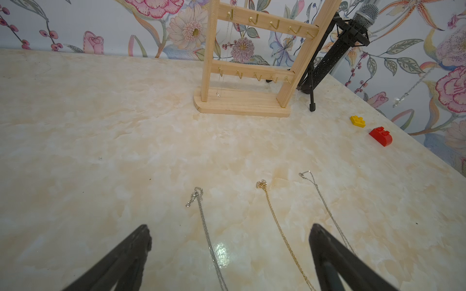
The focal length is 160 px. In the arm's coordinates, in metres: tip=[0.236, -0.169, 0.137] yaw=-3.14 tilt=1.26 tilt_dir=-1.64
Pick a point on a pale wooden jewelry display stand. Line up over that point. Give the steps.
Pale wooden jewelry display stand: at (241, 102)
Where the gripper would land: (206, 273)
Gap right in the picture ≈ 0.052 m
Gap up in the picture ≈ 0.316 m
Picture right, in the arm's axes = (cos(yaw), sin(yaw)) = (cos(-3.14), sin(-3.14)) = (-1.000, -0.002)
Picture up, in the arm's axes = (-sin(yaw), cos(yaw)) = (0.002, -1.000)
Move = gap right × picture right + gap up × picture up = 0.052 × (-1.000, -0.002) + 0.316 × (0.002, -1.000) = (-0.051, -0.316) m
Goal = tip + move = (0.236, -0.169) + (-0.051, -0.316) = (0.185, -0.485) m
Length of the move = √((-0.051)² + (-0.316)²) = 0.320 m
Lined up already (within 0.02 m)? 0.320 ≥ 0.02, so no
